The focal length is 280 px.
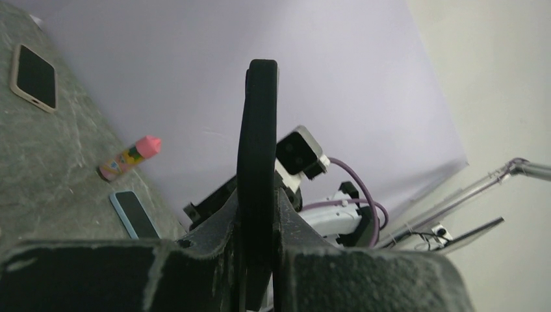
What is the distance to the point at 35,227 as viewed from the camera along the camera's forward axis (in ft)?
1.220

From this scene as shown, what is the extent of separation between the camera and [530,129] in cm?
92.5

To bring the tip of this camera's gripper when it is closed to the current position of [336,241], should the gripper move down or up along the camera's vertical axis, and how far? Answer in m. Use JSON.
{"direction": "down", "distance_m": 0.137}

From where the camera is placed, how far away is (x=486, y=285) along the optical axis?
1.120 meters

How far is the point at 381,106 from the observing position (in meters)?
0.820

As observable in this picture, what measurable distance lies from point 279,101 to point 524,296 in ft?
4.226

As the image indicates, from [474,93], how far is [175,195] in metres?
0.968

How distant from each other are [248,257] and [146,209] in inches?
24.65

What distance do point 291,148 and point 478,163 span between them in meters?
0.919

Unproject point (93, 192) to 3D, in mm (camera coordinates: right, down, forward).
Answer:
(-334, 64, 513)

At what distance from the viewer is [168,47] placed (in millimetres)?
735

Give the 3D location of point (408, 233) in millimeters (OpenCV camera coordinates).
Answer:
(396, 225, 826)

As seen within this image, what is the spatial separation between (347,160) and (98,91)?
0.723 meters

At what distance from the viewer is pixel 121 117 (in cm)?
75.7

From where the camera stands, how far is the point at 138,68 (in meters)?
0.739

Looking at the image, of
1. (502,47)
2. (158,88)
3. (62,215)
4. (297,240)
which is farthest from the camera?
(502,47)

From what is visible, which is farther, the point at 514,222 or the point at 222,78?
the point at 514,222

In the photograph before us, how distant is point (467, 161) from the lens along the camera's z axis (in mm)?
932

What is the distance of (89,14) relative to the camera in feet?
2.342

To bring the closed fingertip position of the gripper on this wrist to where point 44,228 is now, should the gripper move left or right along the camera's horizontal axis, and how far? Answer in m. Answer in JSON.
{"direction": "left", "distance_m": 0.313}

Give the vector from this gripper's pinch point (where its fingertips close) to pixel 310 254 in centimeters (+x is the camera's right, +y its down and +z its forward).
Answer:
(1.0, -0.6, -11.5)

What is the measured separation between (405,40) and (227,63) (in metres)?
0.505

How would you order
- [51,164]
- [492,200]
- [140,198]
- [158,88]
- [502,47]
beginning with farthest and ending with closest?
1. [492,200]
2. [502,47]
3. [158,88]
4. [140,198]
5. [51,164]

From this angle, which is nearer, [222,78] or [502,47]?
[222,78]

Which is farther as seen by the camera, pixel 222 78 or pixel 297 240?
pixel 222 78

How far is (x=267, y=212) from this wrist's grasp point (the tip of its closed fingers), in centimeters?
6.2

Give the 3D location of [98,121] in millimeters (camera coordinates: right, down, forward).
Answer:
(-422, -86, 666)
